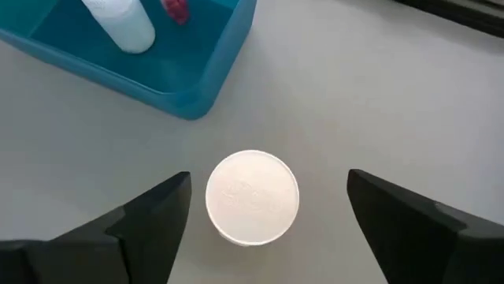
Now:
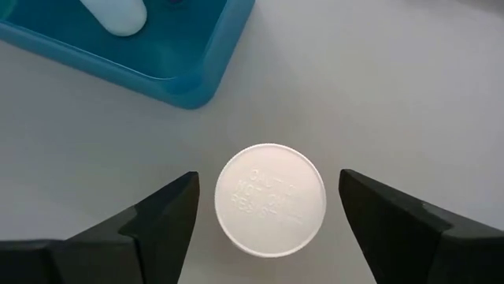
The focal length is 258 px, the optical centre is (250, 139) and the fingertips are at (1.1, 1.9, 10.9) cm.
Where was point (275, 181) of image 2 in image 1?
[257, 182]
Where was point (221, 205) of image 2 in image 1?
[211, 201]
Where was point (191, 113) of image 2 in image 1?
[191, 123]
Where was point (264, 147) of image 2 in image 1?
[248, 153]
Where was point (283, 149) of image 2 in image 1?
[264, 155]
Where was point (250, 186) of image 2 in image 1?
[236, 186]
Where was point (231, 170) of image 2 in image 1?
[220, 172]
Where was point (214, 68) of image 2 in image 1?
[212, 85]
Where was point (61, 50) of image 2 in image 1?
[76, 64]
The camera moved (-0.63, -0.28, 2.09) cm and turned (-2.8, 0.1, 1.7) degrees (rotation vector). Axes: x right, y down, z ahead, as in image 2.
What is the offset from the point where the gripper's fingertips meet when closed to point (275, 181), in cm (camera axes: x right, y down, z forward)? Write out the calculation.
Match in image 1: (257, 182)
Lens distortion: small
Corrected for the turn = (257, 182) rotated by (2.8, -0.1, -1.7) degrees = (258, 169)
Disparity in x = 258 - 275 = -17 px
Pixels from centre = 258 - 250 = 8 px
Depth = (focal length * move right - pixels from centre * move ahead) / disparity = (258 * (-0.63) - 8 * 2.09) / (-17) = (-162.54 - 16.72) / (-17) = -179.26 / (-17) = 10.5 cm
Right of the camera = (x - centre x) * depth / focal length = (275 - 250) * 10.5 / 258 = 1.0 cm
Down from the camera = (y - centre y) * depth / focal length = (181 - 139) * 10.5 / 258 = 1.7 cm
From the fingertips = (right, down, depth) - fingertips = (1.0, 1.7, 10.5) - (1.1, 1.9, 10.9) = (-0.1, -0.2, -0.4) cm
Is that point where the fingertips would close? yes
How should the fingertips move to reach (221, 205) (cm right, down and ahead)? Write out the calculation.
Match in image 1: (211, 201)
Lens distortion: small
Corrected for the turn = (211, 201) rotated by (2.8, -0.1, -1.7) degrees = (213, 189)
Disparity in y = 189 - 205 = -16 px
Pixels from centre = 189 - 139 = 50 px
Depth = (focal length * move down - pixels from centre * move ahead) / disparity = (258 * (-0.28) - 50 * 2.09) / (-16) = (-72.24 - 104.5) / (-16) = -176.74 / (-16) = 11.0 cm
Right of the camera = (x - centre x) * depth / focal length = (221 - 250) * 11.0 / 258 = -1.2 cm
Down from the camera = (y - centre y) * depth / focal length = (205 - 139) * 11.0 / 258 = 2.8 cm
From the fingertips = (right, down, depth) - fingertips = (-1.2, 2.8, 11.0) - (1.1, 1.9, 10.9) = (-2.3, 0.9, 0.1) cm
Is that point where the fingertips would close? maybe
